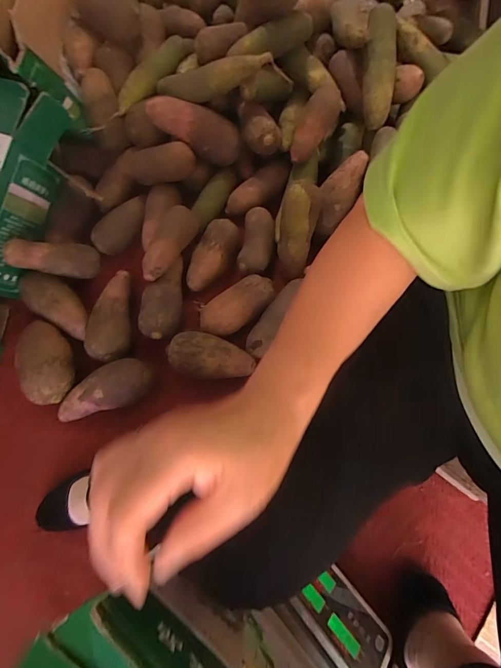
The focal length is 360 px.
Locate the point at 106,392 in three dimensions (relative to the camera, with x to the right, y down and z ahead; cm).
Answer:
(-25.1, 10.2, 62.4)

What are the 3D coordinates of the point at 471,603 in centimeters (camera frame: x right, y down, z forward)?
(35.4, 43.0, 57.4)

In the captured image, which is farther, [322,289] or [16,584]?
[16,584]

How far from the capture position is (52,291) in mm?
676

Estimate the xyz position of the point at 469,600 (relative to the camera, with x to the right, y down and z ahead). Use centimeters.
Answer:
(35.2, 42.7, 57.7)

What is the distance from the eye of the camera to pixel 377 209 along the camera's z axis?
0.254 metres

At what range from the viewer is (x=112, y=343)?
25.65 inches

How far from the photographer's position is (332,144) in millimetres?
749

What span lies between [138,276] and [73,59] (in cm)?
46.6

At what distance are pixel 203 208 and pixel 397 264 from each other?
552mm

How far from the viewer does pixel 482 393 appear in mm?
282

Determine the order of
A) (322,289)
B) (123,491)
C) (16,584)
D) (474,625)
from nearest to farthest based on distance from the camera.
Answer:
(123,491), (322,289), (474,625), (16,584)

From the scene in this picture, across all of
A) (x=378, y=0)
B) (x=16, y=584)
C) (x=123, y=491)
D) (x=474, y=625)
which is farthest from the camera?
(x=378, y=0)

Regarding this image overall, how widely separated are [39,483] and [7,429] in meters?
0.117

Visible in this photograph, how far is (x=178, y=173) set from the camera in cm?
74.0

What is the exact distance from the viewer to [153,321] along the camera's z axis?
0.648 metres

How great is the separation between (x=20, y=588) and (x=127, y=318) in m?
0.506

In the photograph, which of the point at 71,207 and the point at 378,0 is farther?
the point at 378,0

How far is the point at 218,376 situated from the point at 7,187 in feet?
1.606

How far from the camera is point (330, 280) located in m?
0.266

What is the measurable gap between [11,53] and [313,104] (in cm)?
53.8

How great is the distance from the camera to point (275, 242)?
2.467ft

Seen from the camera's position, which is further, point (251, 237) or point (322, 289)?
point (251, 237)
